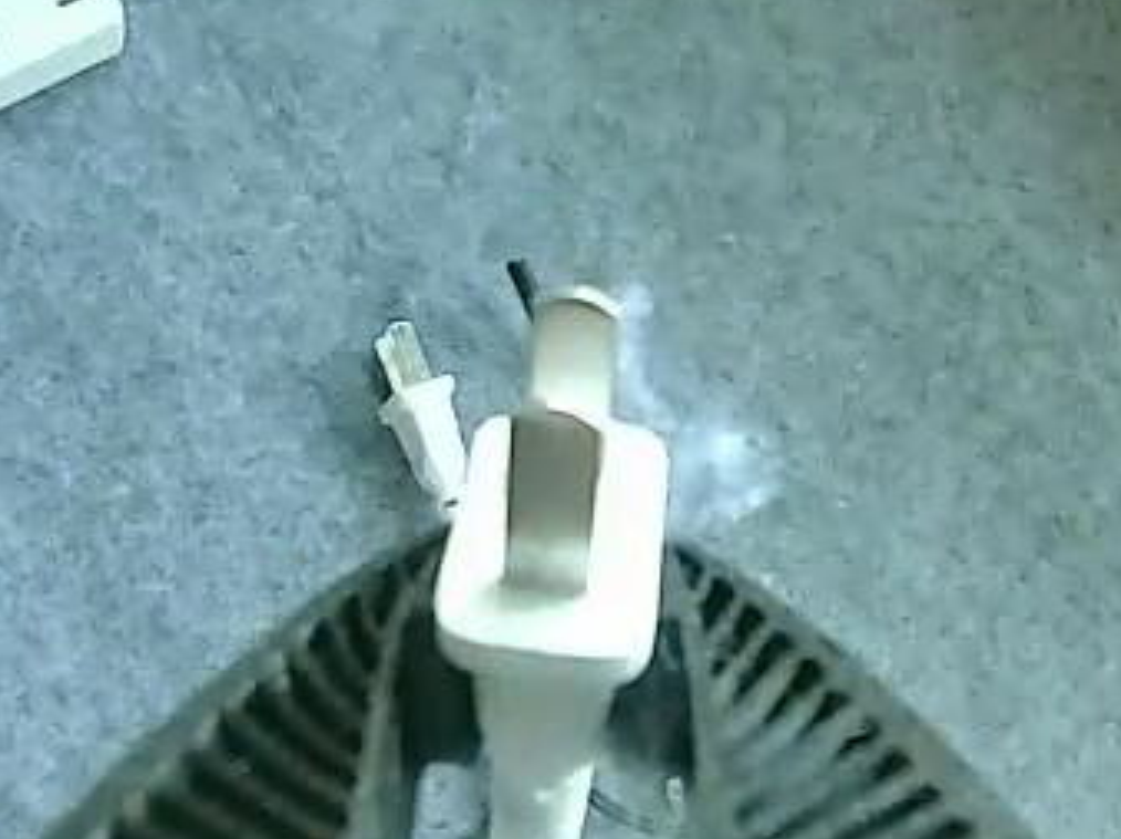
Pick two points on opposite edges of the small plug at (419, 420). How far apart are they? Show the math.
Physical span: about 4.3 cm
Opposite edges: (402, 321), (434, 501)
Span in the image = sqrt((434 - 402)^2 + (501 - 321)^2) = 183 px
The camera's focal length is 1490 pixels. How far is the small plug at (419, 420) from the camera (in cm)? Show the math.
Distance = focal length * physical span / span in the image = 1490 * 4.3 / 183 = 35.0 cm
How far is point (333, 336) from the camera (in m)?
0.351
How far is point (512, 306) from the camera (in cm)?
37.1
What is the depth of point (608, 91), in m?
0.399
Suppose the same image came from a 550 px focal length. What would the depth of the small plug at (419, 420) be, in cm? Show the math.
Distance = focal length * physical span / span in the image = 550 * 4.3 / 183 = 12.9 cm
